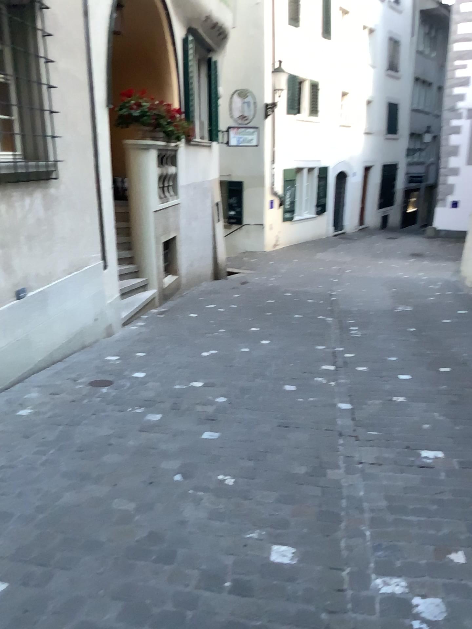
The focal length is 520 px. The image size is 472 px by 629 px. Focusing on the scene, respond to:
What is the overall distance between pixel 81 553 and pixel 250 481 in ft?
3.01

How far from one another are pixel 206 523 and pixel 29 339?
238 centimetres

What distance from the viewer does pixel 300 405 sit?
3752 millimetres

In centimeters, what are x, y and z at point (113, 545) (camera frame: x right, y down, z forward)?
(-47, 93, 202)

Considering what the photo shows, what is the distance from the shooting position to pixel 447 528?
2219 millimetres

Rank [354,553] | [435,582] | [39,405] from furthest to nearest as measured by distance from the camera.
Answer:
[39,405], [354,553], [435,582]

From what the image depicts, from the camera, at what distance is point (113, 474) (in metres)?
2.59

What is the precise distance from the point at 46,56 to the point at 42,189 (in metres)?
1.13

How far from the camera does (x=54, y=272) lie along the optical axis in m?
4.31

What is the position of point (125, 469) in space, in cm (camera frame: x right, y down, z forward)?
(-56, 83, 265)

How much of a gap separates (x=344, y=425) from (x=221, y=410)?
0.83 metres

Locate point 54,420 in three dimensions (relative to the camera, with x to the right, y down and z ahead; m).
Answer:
(-1.13, 0.71, 3.25)

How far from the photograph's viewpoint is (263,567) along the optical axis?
1938 mm

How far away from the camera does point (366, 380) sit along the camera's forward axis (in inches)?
171

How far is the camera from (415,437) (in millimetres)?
3195

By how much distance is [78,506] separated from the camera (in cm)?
229

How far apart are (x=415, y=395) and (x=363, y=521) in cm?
189

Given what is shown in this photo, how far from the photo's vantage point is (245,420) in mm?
3426

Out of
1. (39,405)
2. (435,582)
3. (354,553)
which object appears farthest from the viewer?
(39,405)

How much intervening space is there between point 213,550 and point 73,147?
392cm

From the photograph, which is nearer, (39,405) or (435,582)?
(435,582)
